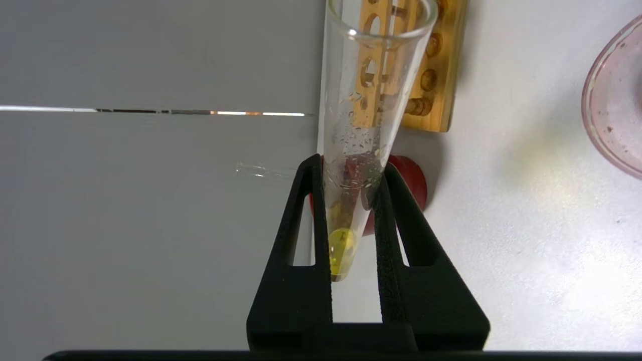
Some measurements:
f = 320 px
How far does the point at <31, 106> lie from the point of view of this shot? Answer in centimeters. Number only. 31.1
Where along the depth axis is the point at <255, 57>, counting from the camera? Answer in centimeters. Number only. 41.2
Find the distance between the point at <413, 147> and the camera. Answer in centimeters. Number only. 33.0
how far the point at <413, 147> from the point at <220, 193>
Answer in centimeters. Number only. 25.3
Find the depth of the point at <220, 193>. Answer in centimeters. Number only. 43.0
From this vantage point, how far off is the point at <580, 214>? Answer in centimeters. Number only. 21.0
